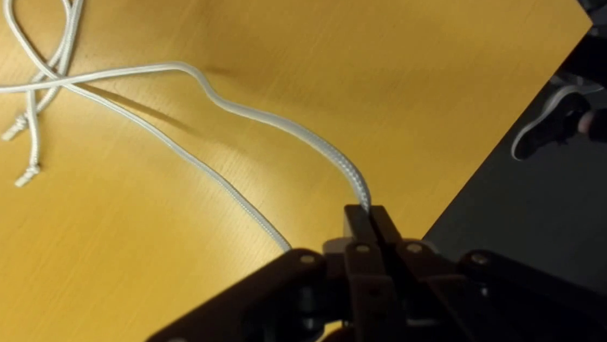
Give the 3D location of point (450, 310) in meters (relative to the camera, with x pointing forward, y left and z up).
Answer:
(0.091, -0.034, -0.032)

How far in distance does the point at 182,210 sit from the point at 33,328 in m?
0.194

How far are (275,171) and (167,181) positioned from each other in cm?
11.1

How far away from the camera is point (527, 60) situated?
0.466m

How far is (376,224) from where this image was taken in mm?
149

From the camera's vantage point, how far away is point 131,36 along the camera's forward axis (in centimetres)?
36.3

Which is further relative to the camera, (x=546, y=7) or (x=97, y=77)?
(x=546, y=7)

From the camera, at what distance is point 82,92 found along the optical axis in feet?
1.187

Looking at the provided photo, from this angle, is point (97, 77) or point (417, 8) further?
point (417, 8)

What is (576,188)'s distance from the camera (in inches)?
64.54

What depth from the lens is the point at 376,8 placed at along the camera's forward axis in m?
0.412

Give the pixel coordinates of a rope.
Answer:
[265,117]

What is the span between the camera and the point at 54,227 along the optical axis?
383 millimetres

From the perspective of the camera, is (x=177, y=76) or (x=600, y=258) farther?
(x=600, y=258)

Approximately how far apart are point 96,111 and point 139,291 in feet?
0.625

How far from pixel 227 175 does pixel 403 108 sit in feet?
0.675

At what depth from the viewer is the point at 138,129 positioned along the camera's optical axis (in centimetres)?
38.2

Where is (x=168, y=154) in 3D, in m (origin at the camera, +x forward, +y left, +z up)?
(0.393, 0.135, 0.016)
